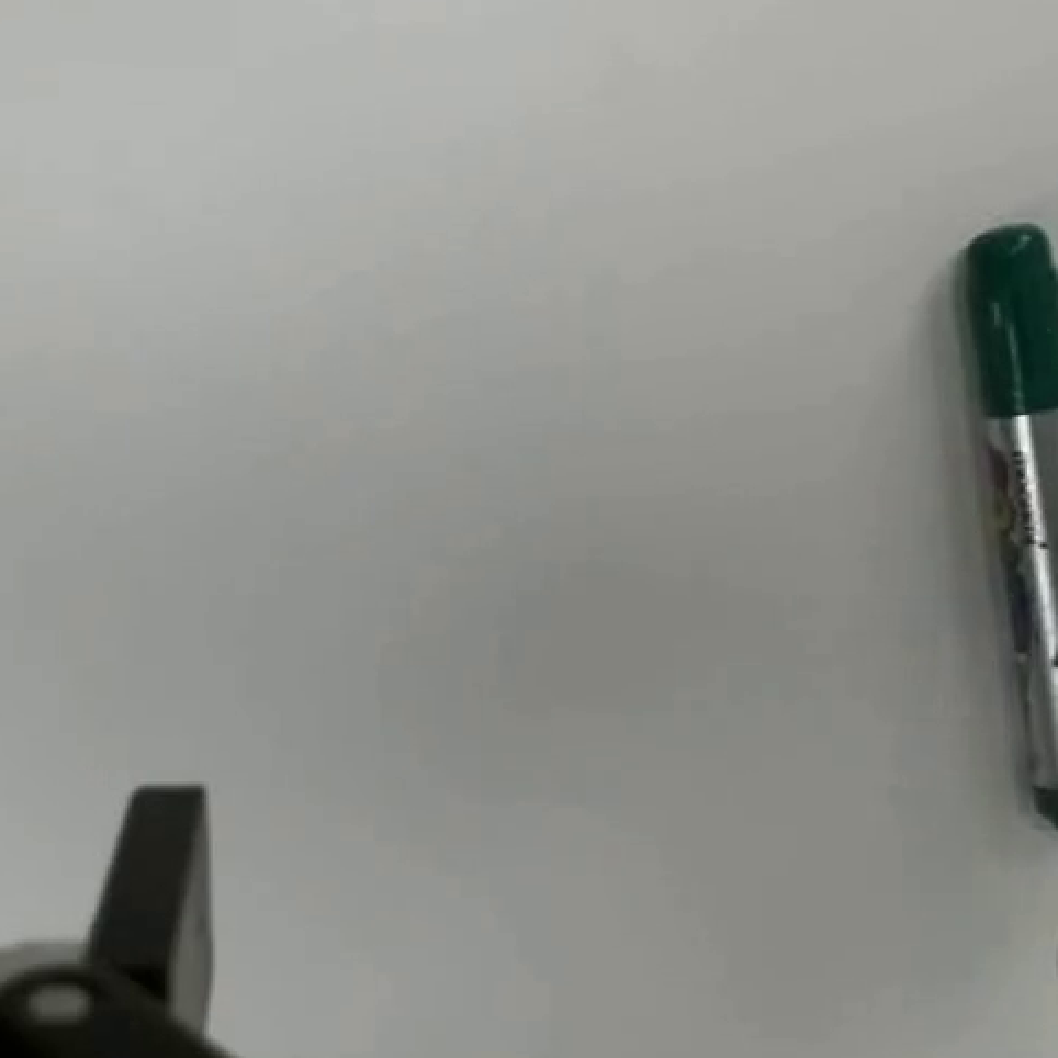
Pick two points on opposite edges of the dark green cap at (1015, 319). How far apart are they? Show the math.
Physical size ≈ 3.4 cm
Edges: (997, 230), (1034, 410)
Size in pixels = √((1034 - 997)² + (410 - 230)²) = 184 px
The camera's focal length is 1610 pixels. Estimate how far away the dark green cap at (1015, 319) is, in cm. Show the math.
Distance = focal length · physical size / size in pixels = 1610 · 3.4 / 184 = 29.8 cm
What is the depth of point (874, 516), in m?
0.32
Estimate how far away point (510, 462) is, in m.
0.33
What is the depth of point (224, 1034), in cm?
36.6
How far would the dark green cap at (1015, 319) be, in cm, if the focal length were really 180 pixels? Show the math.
Distance = focal length · physical size / size in pixels = 180 · 3.4 / 184 = 3.3 cm
